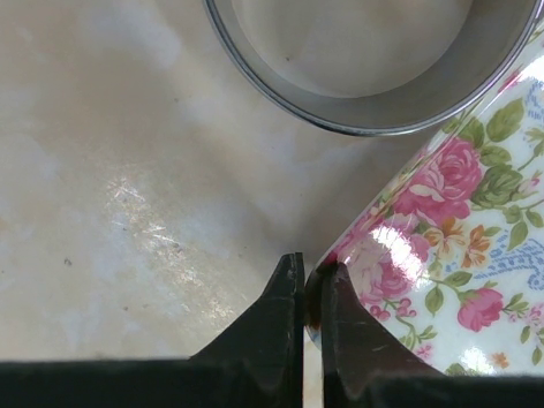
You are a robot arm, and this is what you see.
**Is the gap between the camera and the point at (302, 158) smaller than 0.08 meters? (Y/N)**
N

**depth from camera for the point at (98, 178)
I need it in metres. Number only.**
0.150

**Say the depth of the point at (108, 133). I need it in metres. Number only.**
0.145

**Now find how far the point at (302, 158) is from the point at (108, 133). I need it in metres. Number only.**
0.055

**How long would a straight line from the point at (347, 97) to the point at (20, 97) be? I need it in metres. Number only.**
0.090

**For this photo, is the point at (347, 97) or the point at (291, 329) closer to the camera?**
point at (291, 329)

